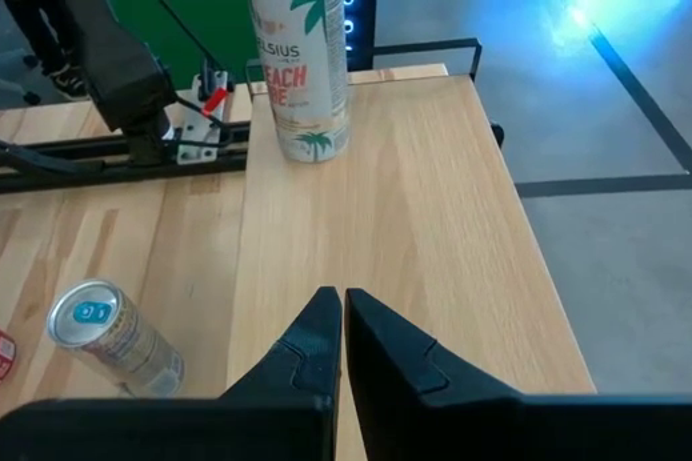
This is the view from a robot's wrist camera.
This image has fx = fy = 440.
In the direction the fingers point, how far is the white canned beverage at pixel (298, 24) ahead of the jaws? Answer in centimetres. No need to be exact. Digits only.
18
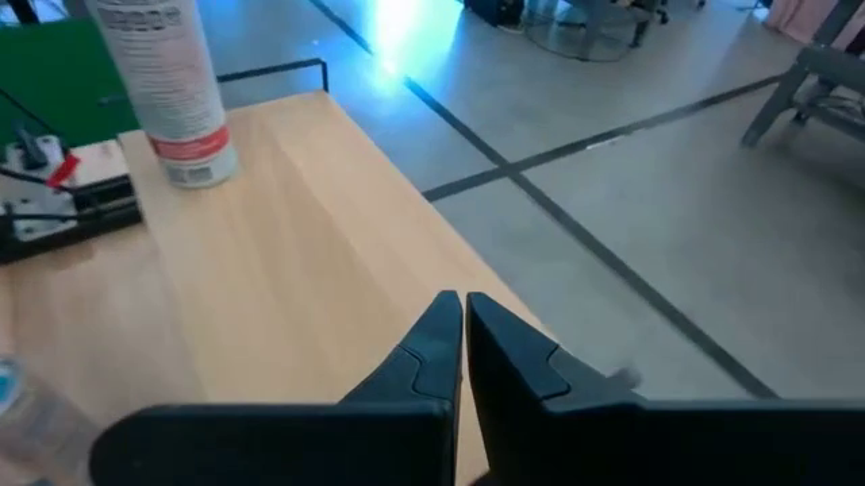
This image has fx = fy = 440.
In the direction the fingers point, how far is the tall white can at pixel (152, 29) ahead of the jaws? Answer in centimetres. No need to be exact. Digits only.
20
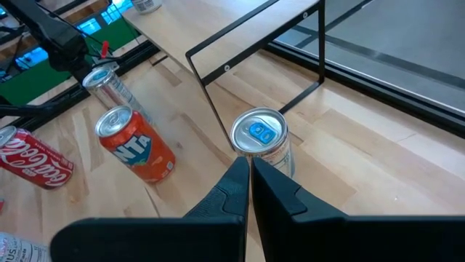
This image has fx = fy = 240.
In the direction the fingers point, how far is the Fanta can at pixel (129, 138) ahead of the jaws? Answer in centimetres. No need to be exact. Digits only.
18
